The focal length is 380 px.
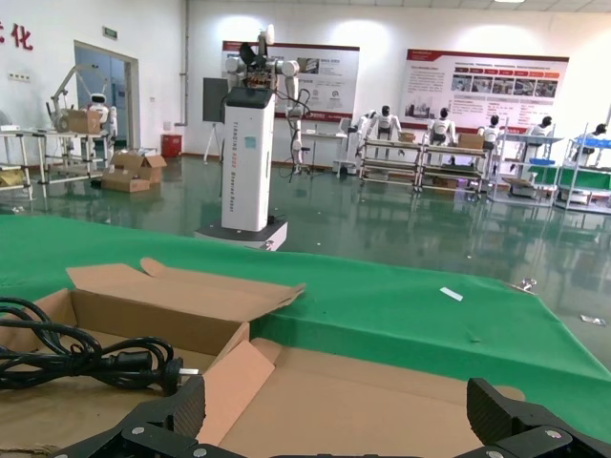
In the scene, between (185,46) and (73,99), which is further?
(185,46)

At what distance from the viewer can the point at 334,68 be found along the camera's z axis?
244.05 inches

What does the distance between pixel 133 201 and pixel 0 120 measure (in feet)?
5.80

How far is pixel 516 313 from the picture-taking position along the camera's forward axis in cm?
60.2

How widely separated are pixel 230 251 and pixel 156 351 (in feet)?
1.36

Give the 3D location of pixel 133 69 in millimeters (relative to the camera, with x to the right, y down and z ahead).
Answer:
(-2844, -2646, 6046)

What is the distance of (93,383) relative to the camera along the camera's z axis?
1.289 feet

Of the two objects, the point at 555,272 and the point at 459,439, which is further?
the point at 555,272

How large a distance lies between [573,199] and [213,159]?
5826 mm

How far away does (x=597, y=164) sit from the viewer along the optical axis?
16.258ft

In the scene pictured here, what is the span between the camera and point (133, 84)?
6.13 metres

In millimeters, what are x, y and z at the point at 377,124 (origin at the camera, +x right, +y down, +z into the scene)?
(1104, -1685, 5897)

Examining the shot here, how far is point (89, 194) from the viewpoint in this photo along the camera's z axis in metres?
4.43

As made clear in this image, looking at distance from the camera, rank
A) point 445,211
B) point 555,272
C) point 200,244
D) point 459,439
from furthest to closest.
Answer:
1. point 445,211
2. point 555,272
3. point 200,244
4. point 459,439

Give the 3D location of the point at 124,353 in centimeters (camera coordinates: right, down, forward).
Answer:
(-19.2, 12.8, 38.9)

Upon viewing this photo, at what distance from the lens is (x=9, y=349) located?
0.38 meters

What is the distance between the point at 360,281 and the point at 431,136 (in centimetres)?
558.6

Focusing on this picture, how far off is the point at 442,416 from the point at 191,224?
3510 mm

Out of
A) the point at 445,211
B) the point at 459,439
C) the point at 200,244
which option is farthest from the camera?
the point at 445,211

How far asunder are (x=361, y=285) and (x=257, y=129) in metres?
2.02

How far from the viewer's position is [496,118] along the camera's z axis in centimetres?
582.5

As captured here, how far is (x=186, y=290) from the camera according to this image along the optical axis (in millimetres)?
581

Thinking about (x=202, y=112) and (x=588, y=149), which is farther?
(x=202, y=112)
